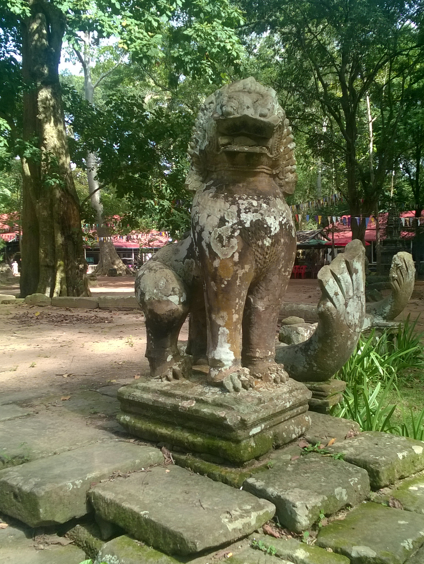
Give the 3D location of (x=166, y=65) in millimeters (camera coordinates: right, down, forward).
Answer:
(-1210, -5785, 13867)

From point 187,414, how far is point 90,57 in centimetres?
2591

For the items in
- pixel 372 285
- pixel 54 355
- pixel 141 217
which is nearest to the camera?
pixel 54 355

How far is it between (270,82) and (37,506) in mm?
13805

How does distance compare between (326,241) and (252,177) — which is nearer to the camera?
(252,177)

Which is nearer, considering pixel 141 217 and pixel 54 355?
pixel 54 355

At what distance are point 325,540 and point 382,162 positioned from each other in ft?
45.2

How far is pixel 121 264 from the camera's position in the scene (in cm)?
2573

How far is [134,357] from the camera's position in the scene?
5.10 meters

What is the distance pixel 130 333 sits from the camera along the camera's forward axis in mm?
7061

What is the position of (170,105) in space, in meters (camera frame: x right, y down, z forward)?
(-1.62, -6.80, 19.98)

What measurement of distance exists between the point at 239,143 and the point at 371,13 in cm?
1057

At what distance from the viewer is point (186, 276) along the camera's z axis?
92.6 inches

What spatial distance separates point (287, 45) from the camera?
1302 cm

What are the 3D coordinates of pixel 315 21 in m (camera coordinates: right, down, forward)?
(2.54, -6.37, 12.62)

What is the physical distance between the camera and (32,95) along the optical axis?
1091cm

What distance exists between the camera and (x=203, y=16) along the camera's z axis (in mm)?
8805

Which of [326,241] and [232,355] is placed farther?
[326,241]

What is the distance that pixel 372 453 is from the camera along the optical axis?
81.1 inches

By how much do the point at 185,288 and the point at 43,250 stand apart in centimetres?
926

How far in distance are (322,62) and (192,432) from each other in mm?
13086

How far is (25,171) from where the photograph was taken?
11084 mm

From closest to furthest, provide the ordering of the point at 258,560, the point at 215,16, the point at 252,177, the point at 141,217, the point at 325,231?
the point at 258,560
the point at 252,177
the point at 215,16
the point at 141,217
the point at 325,231
